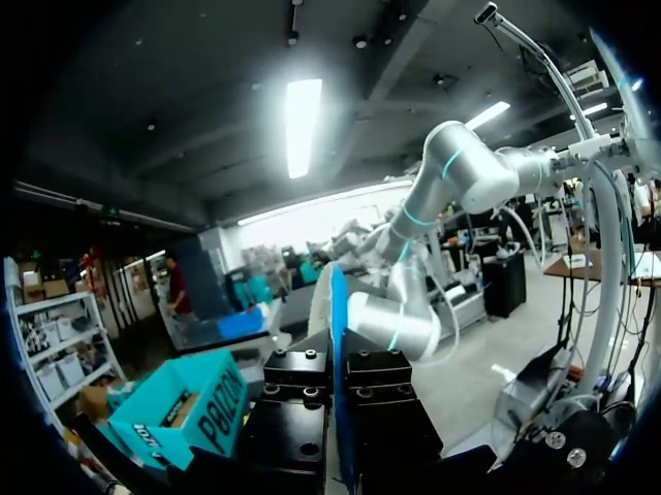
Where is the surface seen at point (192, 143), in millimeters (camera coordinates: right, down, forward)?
(-2107, -1606, 2363)

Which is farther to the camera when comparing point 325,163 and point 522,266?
point 325,163

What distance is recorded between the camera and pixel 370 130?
12.075 ft

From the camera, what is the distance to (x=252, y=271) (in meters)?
1.893

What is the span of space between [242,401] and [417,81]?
3.923 metres

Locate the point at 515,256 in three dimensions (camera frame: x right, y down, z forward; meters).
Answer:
(1.734, 0.023, 1.597)

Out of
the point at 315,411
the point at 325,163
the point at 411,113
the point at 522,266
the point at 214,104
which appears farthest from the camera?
the point at 325,163

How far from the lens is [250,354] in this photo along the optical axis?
157.4 cm

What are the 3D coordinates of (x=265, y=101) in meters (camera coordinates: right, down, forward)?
(-0.943, -2.018, 2.259)

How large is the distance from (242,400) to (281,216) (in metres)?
5.418

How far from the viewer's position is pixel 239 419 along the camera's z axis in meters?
0.423

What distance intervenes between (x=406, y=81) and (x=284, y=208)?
4.250m

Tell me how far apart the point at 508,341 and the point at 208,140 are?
423.5 cm

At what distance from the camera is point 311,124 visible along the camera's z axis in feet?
6.623

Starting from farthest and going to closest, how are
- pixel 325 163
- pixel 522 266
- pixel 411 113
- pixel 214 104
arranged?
pixel 325 163 > pixel 411 113 > pixel 214 104 > pixel 522 266

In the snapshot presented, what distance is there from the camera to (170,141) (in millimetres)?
2119

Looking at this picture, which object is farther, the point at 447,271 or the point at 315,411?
the point at 447,271

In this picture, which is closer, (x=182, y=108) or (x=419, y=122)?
(x=182, y=108)

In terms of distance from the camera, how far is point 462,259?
2202 mm

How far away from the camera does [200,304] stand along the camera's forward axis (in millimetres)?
1601

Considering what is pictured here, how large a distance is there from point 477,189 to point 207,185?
206.95 inches

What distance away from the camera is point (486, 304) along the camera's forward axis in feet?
5.954

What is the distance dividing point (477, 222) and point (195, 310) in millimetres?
2796
